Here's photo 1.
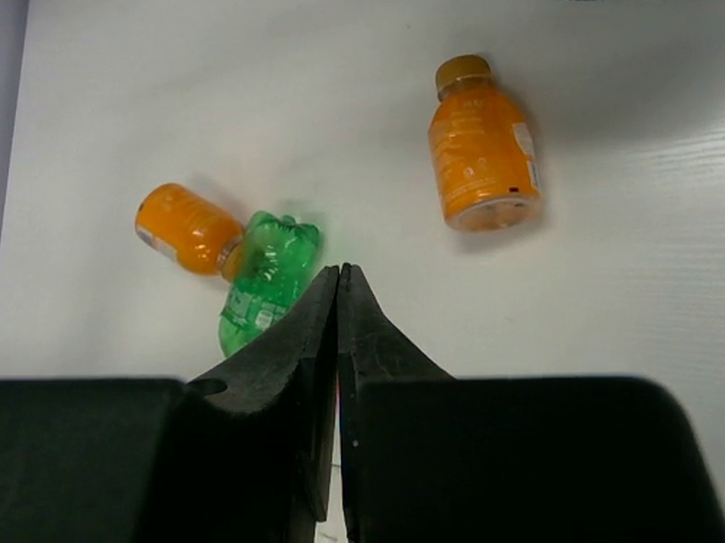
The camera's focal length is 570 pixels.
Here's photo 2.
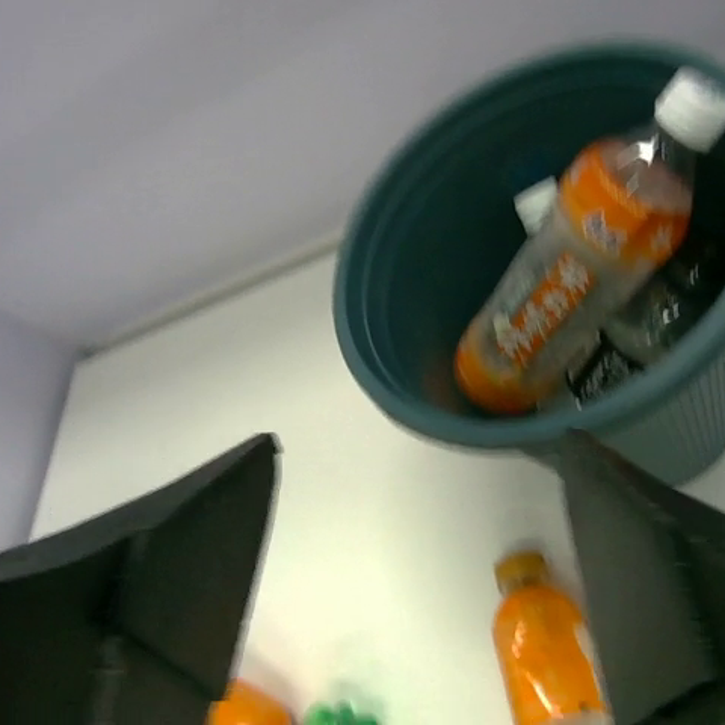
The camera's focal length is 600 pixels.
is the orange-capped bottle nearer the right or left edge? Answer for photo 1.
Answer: right
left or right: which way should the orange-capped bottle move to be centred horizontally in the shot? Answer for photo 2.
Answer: left
